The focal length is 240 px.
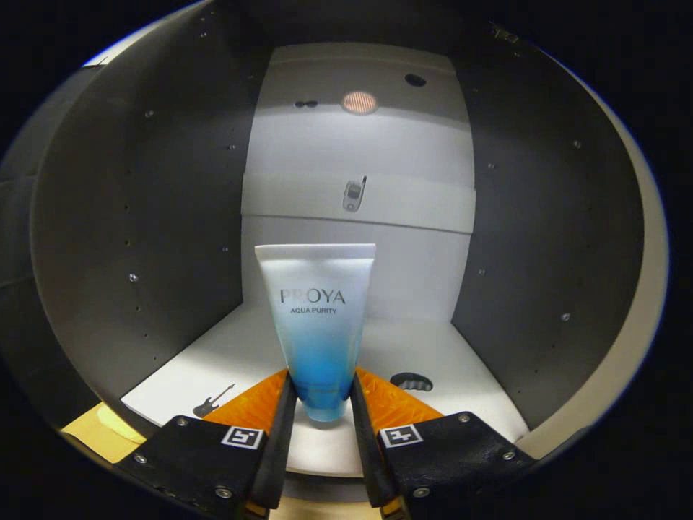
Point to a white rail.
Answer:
(421, 206)

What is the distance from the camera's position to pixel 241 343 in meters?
0.23

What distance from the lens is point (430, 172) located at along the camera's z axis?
28.6 centimetres

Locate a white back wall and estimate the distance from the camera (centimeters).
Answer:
[356,167], 28.8 centimeters

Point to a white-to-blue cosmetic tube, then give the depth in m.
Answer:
(320,318), 0.088 m

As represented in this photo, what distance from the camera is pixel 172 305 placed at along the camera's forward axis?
180 mm

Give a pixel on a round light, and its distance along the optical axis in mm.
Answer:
(359,102), 277 mm

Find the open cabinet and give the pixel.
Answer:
[162,217]

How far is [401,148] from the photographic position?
28.4 centimetres

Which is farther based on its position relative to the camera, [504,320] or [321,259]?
[504,320]

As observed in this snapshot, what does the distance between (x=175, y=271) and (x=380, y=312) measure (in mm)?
265

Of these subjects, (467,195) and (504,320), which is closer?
(504,320)

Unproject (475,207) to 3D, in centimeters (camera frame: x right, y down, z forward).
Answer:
(18.0, -8.4, 28.8)

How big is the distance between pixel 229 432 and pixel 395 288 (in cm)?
28.2

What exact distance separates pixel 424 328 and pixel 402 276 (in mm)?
92

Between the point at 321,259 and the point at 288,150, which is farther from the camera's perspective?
the point at 288,150

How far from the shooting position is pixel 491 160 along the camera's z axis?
23.3 cm

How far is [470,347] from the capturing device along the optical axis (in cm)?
25.6

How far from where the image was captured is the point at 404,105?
27.6 cm

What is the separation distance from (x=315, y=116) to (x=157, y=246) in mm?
284

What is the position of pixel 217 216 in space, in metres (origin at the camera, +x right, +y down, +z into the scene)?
(-0.154, -0.062, 0.251)

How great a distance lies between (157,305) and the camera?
158 mm

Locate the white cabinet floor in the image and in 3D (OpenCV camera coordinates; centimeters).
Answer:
[234, 354], at (-11.6, 11.3, 20.9)
